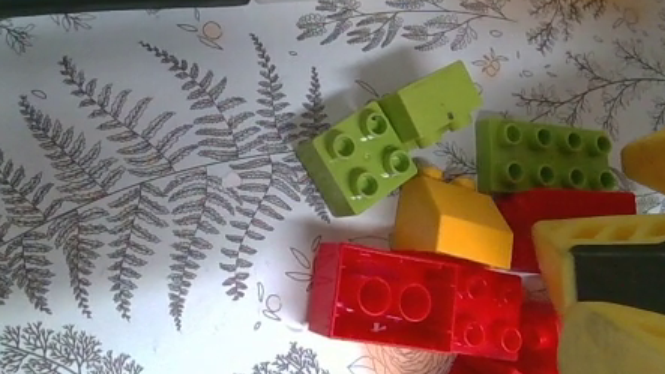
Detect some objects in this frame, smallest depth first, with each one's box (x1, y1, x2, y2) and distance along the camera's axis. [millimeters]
yellow toy brick: [392, 167, 513, 269]; 206 mm
red toy brick: [308, 243, 522, 360]; 207 mm
green toy brick: [297, 102, 417, 216]; 213 mm
green toy brick: [380, 62, 480, 149]; 215 mm
green toy brick: [476, 117, 617, 192]; 245 mm

